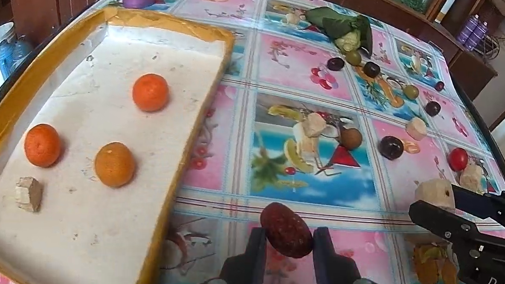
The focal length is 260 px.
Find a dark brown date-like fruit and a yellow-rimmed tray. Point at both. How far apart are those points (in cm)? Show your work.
Dark brown date-like fruit: pixel (288, 234), depth ≈ 11.7 cm
Yellow-rimmed tray: pixel (87, 253), depth ≈ 13.4 cm
Gap in the image plane ≈ 14.1 cm
Depth gap = 13.4 - 11.7 = 1.7 cm
Distance = sqrt(gap in the image plane^2 + depth gap^2) = sqrt(14.1^2 + 1.7^2) = 14.2 cm
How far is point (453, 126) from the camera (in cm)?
40.1
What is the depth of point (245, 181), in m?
0.211
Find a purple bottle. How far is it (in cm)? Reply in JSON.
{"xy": [473, 21], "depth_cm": 104.0}
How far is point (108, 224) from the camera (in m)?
0.151
